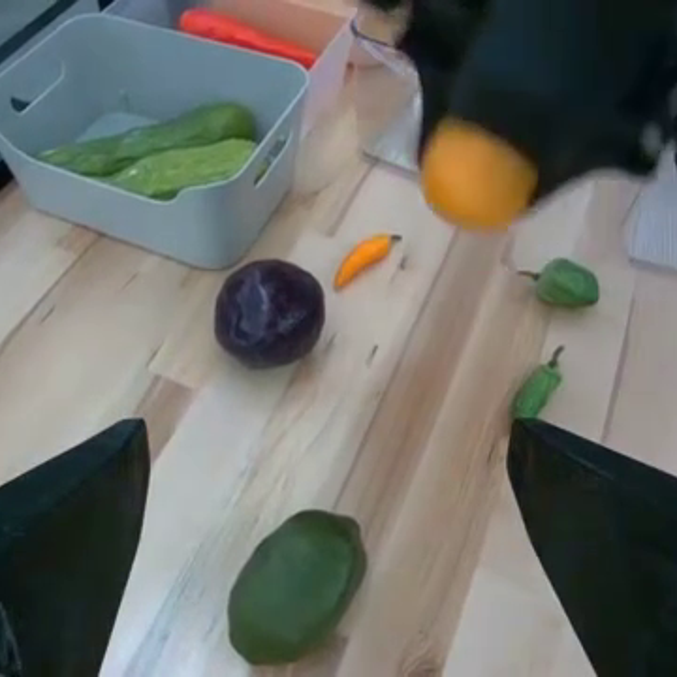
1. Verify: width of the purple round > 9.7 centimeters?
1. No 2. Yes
1
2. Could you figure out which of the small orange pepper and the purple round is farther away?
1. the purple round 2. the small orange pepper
2
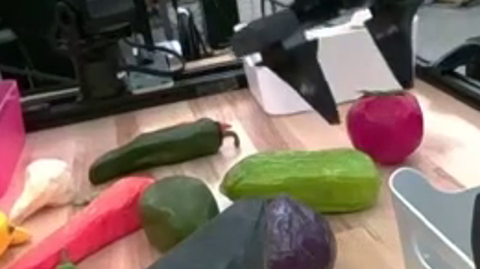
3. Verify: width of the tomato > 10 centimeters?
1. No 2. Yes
1
